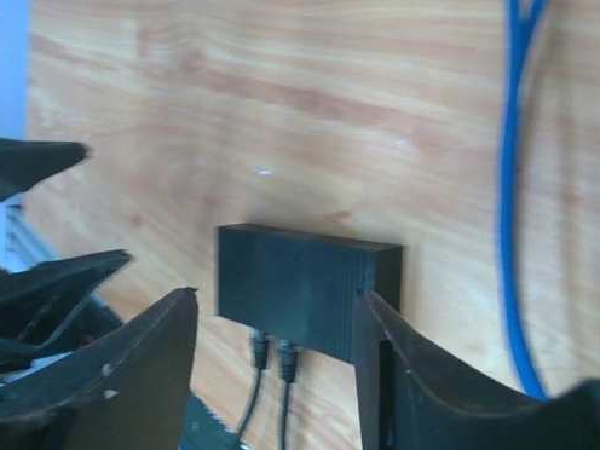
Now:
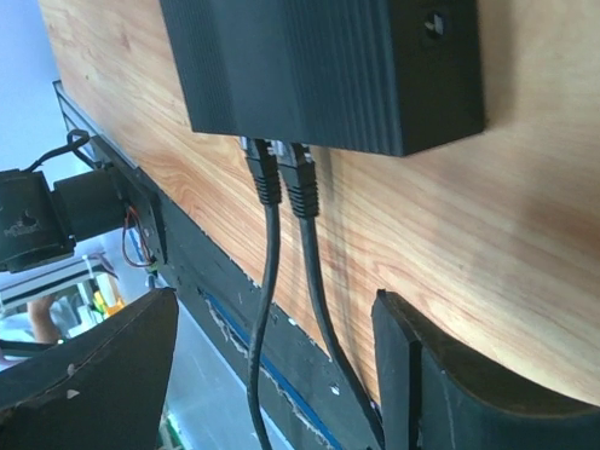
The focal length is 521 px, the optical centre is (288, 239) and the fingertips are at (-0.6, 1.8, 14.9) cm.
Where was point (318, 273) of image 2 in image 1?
[285, 418]
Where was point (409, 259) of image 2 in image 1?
[349, 415]
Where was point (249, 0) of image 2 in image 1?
[289, 270]
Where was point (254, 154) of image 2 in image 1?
[259, 338]
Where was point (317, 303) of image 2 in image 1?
[283, 435]
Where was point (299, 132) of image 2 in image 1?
[299, 338]
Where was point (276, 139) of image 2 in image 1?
[282, 338]
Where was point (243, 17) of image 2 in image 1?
[282, 275]
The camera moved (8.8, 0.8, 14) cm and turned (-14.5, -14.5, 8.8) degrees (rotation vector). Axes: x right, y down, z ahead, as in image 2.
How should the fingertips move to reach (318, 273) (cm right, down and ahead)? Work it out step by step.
Match in image 1: (285, 418)
Lens distortion: small
Without the rotation = (285, 418) rotated by (14.5, 14.5, -8.8) degrees = (434, 272)
Disparity in x = 434 − 318 = 116 px
Pixels from centre = 434 − 288 = 146 px
Depth = (focal length × move right − pixels from centre × move ahead) ÷ disparity = (521 × 8.8 − 146 × 14) ÷ 116 = (4584.8 − 2044) ÷ 116 = 2540.8 ÷ 116 = 21.9 cm
Right of the camera = (x − centre x) × depth ÷ focal length = (318 − 288) × 21.9 ÷ 521 = 1.3 cm
Down from the camera = (y − centre y) × depth ÷ focal length = (273 − 239) × 21.9 ÷ 521 = 1.4 cm
From the fingertips = (right, down, depth) − fingertips = (1.3, 1.4, 21.9) − (-0.6, 1.8, 14.9) = (1.9, -0.4, 7.0) cm
Is that point where the fingertips would close? no
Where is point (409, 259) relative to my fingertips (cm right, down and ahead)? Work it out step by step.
Match in image 1: (349, 415)
Lens distortion: small
Without the rotation = (349, 415) rotated by (14.5, 14.5, -8.8) degrees = (501, 262)
Disparity in x = 501 − 409 = 92 px
Pixels from centre = 501 − 288 = 213 px
Depth = (focal length × move right − pixels from centre × move ahead) ÷ disparity = (521 × 8.8 − 213 × 14) ÷ 92 = (4584.8 − 2982) ÷ 92 = 1602.8 ÷ 92 = 17.4 cm
Right of the camera = (x − centre x) × depth ÷ focal length = (409 − 288) × 17.4 ÷ 521 = 4.0 cm
Down from the camera = (y − centre y) × depth ÷ focal length = (259 − 239) × 17.4 ÷ 521 = 0.7 cm
From the fingertips = (right, down, depth) − fingertips = (4.0, 0.7, 17.4) − (-0.6, 1.8, 14.9) = (4.6, -1.1, 2.5) cm
Is that point where the fingertips would close? no
